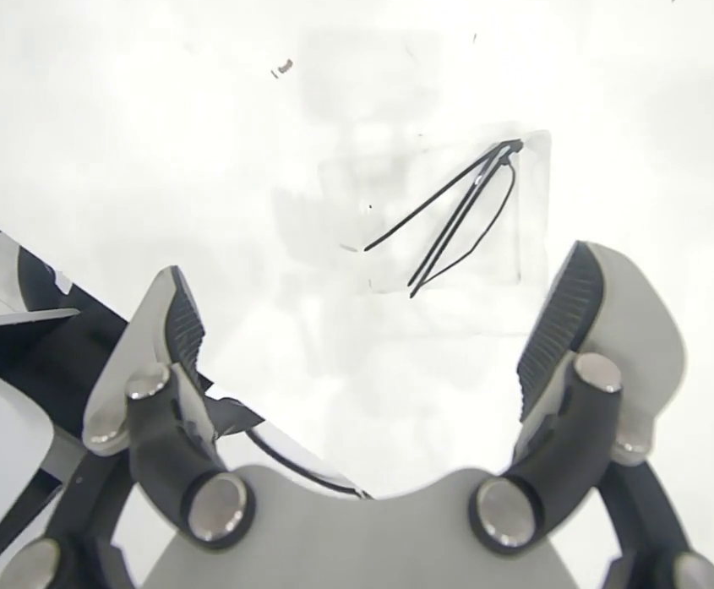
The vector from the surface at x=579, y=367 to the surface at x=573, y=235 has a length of 13.5 centimeters.
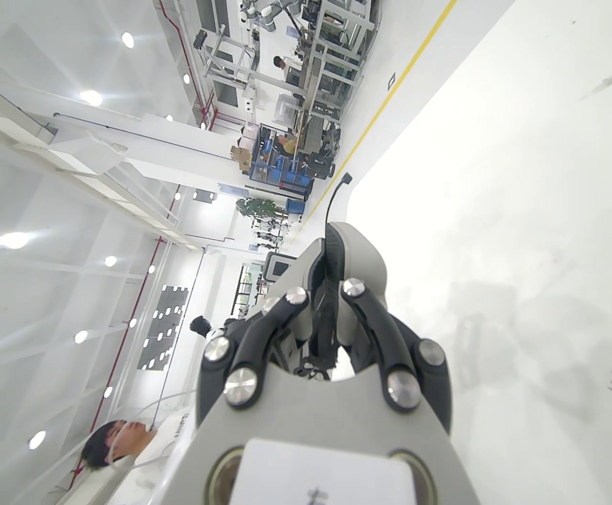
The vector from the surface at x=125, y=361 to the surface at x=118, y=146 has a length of 497.1 centimeters.
